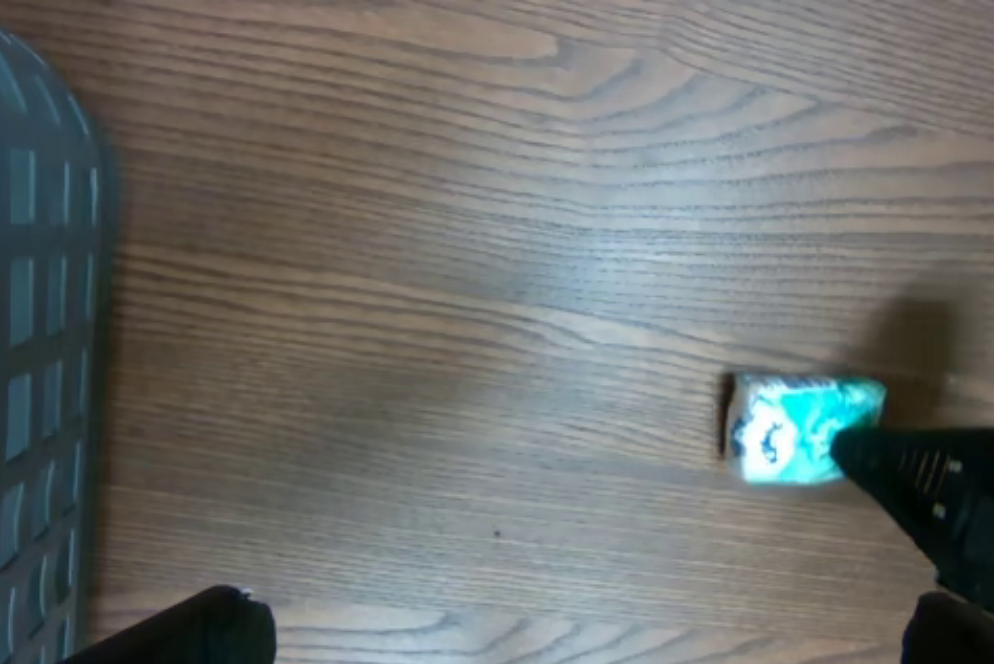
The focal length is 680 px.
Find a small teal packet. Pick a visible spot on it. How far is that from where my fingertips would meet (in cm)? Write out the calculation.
Where the fingertips would meet: pixel (575, 620), depth ≈ 9.5 cm
Small teal packet: pixel (792, 411), depth ≈ 33.4 cm
Ahead = object depth − fingertip depth = 33.4 − 9.5 = 23.9 cm
Right of the fingertips ≈ 10.4 cm
Down from the fingertips ≈ -1.8 cm
Distance = √(ahead² + right² + down²) = √(23.9² + 10.4² + (-1.8)²) = 26.1 cm
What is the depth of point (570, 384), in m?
0.338
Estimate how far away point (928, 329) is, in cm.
36.3
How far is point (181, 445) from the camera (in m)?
0.314
